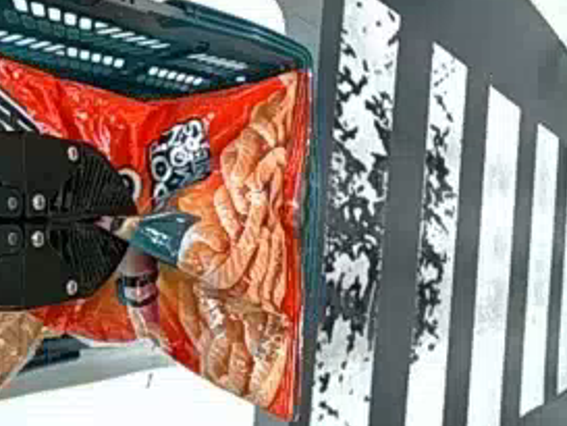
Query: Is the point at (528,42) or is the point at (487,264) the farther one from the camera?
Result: point at (528,42)
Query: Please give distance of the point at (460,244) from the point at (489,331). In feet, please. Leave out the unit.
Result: 2.5
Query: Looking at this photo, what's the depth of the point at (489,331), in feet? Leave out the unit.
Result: 9.7
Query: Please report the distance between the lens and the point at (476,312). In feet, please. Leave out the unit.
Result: 9.2
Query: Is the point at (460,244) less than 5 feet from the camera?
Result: No
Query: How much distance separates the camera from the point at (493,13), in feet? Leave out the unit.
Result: 9.5
